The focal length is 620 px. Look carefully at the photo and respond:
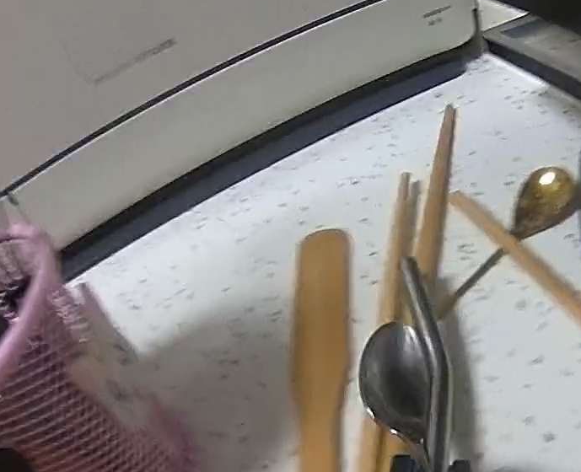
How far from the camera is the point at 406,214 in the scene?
0.915ft

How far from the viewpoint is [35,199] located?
0.322 m

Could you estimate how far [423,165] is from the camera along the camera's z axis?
30.3 centimetres

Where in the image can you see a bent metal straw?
[432,314]

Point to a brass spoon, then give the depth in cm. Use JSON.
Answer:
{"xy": [546, 196], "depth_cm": 24.3}

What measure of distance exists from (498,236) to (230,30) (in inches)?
6.72

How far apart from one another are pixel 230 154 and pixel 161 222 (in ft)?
0.174

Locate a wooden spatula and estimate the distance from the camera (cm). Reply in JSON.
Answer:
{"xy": [322, 365], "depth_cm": 23.0}

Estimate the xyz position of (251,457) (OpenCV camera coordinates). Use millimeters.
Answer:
(-16, 76, 213)

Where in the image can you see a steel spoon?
(398, 382)

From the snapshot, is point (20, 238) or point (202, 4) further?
point (202, 4)

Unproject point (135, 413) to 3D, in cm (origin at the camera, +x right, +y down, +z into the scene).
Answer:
(-5.2, 5.5, 19.6)

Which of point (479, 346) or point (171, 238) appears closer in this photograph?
point (479, 346)

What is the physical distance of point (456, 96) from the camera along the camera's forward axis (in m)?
0.342

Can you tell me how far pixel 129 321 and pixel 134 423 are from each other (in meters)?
0.111

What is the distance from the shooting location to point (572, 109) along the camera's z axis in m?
0.298

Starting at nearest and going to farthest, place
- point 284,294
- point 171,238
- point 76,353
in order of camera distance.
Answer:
point 76,353, point 284,294, point 171,238

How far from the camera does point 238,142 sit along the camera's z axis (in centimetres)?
34.7

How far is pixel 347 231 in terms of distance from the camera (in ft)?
0.933

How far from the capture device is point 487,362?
20.4cm

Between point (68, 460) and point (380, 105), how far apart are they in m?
0.263
